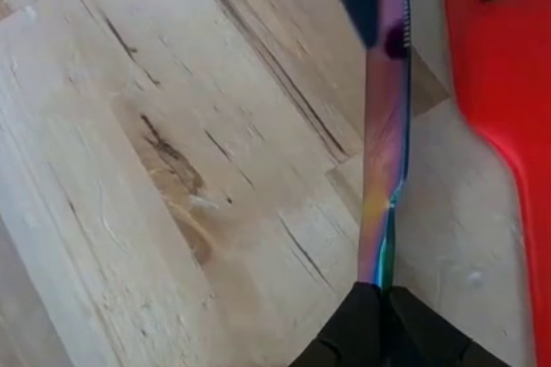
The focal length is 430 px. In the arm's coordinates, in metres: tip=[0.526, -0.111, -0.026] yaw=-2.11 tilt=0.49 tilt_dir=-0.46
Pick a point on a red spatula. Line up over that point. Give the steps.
Red spatula: pixel (526, 90)
Going straight down, the gripper lands at: (379, 313)
Offset right in the picture ≈ 0.043 m
Offset up in the picture ≈ 0.063 m
Picture right, in the arm's axes = (cos(yaw), sin(yaw)) = (cos(-2.11), sin(-2.11)) = (-0.513, -0.858)
Picture up, in the arm's axes = (-sin(yaw), cos(yaw)) = (0.858, -0.513)
Move = offset right × picture right + offset up × picture up = 0.043 × (-0.513, -0.858) + 0.063 × (0.858, -0.513) = (0.032, -0.069) m
New position = tip + move = (0.526, -0.111) + (0.032, -0.069) = (0.558, -0.180) m
Distance to move = √(0.032² + (-0.069)²) = 0.076 m
Lined up already (within 0.02 m)? 0.076 ≥ 0.02, so no
